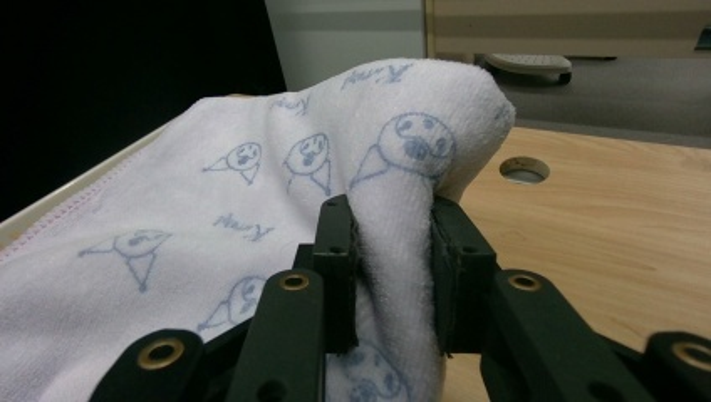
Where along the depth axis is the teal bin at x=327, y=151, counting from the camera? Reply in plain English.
No teal bin in view, so I can't say.
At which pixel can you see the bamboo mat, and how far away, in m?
I can't see the bamboo mat here.
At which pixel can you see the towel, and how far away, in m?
x=252, y=218, 0.120 meters
